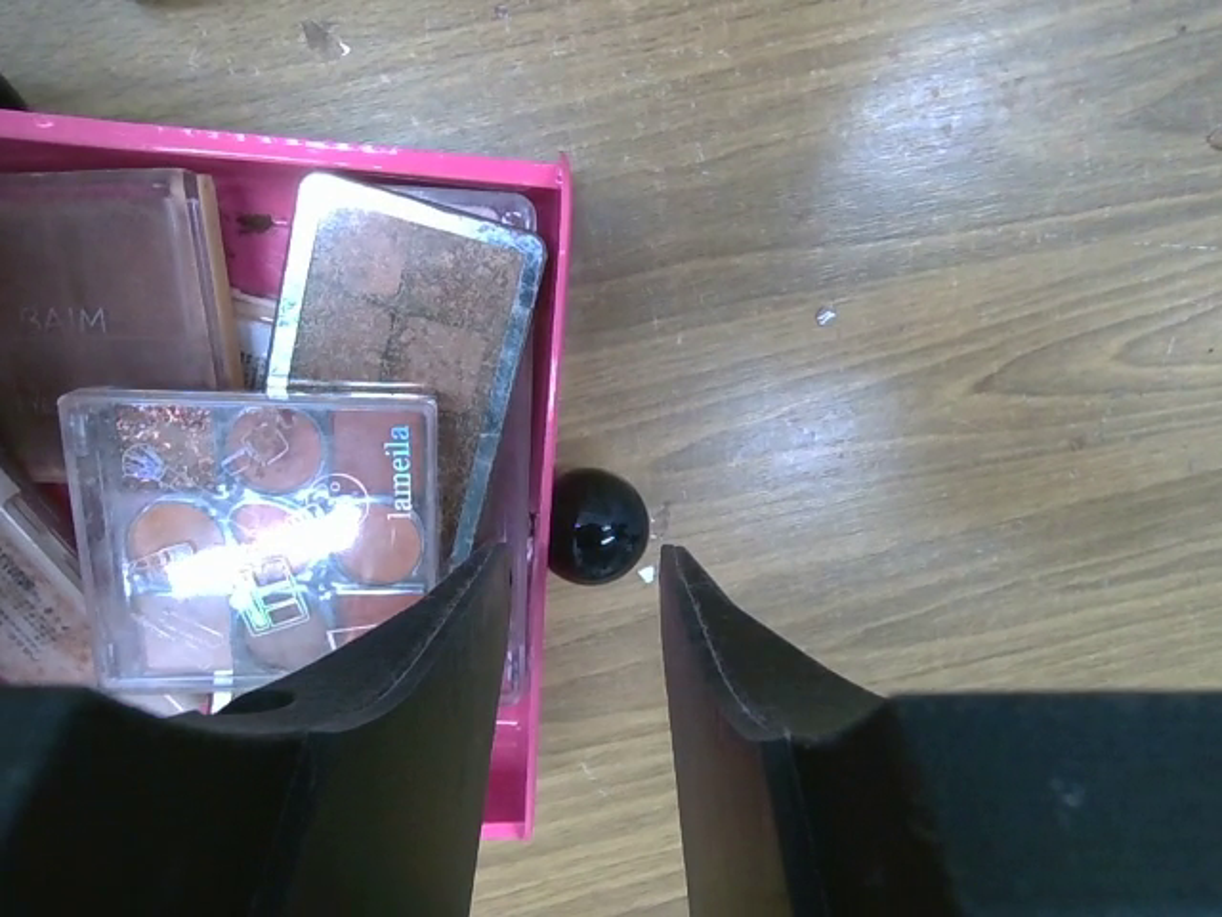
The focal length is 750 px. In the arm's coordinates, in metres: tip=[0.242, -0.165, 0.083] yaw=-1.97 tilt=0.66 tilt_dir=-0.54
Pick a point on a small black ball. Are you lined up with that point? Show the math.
Small black ball: pixel (600, 516)
Going straight down, the gripper lands at: (574, 512)
Gap right in the image ≈ 0.006 m
Gap up in the image ≈ -0.002 m
Image right, in the arm's axes = (cos(yaw), sin(yaw)) = (cos(-1.97), sin(-1.97)) = (-0.389, -0.921)
Image up, in the arm's axes = (-sin(yaw), cos(yaw)) = (0.921, -0.389)
Move = gap right × image right + gap up × image up = 0.006 × (-0.389, -0.921) + (-0.002) × (0.921, -0.389) = (-0.004, -0.005) m
New position = tip + move = (0.242, -0.165) + (-0.004, -0.005) = (0.238, -0.170) m
Length of the move = √((-0.004)² + (-0.005)²) = 0.006 m
Lined up (within 0.02 m)? 0.006 < 0.02, so yes
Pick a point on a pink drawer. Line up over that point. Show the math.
Pink drawer: pixel (256, 170)
Going straight down, the gripper lands at: (574, 512)
Gap right in the image ≈ -0.068 m
Gap up in the image ≈ 0.079 m
Image right, in the arm's axes = (cos(yaw), sin(yaw)) = (cos(-1.97), sin(-1.97)) = (-0.389, -0.921)
Image up, in the arm's axes = (-sin(yaw), cos(yaw)) = (0.921, -0.389)
Move = gap right × image right + gap up × image up = -0.068 × (-0.389, -0.921) + 0.079 × (0.921, -0.389) = (0.099, 0.032) m
New position = tip + move = (0.242, -0.165) + (0.099, 0.032) = (0.341, -0.133) m
Length of the move = √(0.099² + 0.032²) = 0.104 m
Lined up to begin with (within 0.02 m)? 0.104 ≥ 0.02, so no
